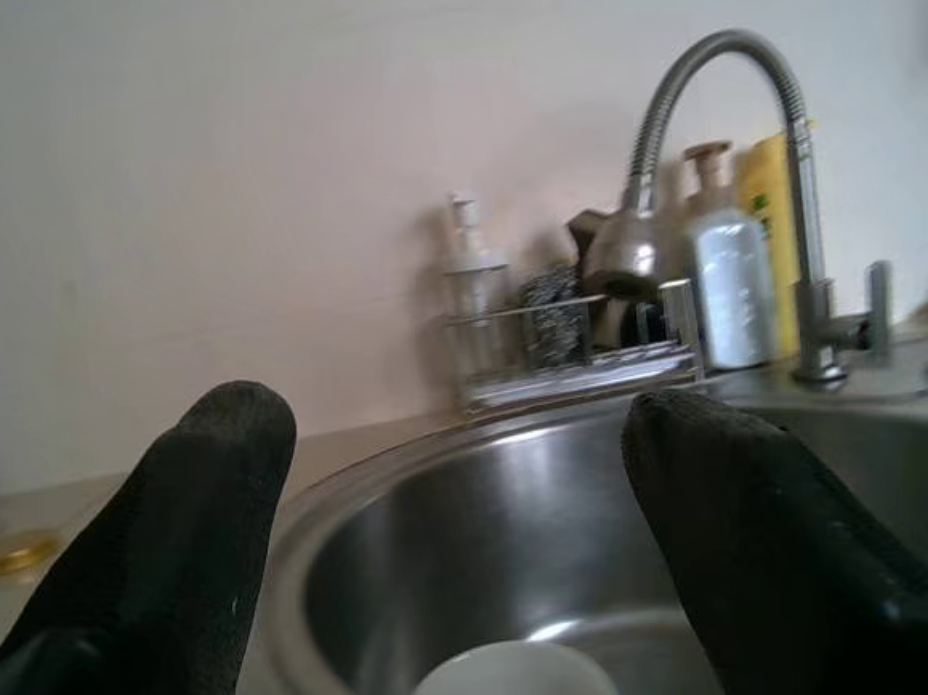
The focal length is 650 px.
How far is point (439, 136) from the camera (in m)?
0.565
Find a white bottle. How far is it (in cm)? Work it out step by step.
Location: (730, 268)
Edges: (708, 145), (747, 365)
Apparent size = sqrt((747 - 708)**2 + (365 - 145)**2) = 223 px
Physical size ~ 18.4 cm
Depth = focal length * physical size / apparent size = 650 * 18.4 / 223 = 53.6 cm
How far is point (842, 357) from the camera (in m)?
0.485
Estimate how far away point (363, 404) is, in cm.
58.5
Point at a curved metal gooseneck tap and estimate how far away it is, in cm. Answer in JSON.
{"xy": [624, 252], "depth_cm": 33.7}
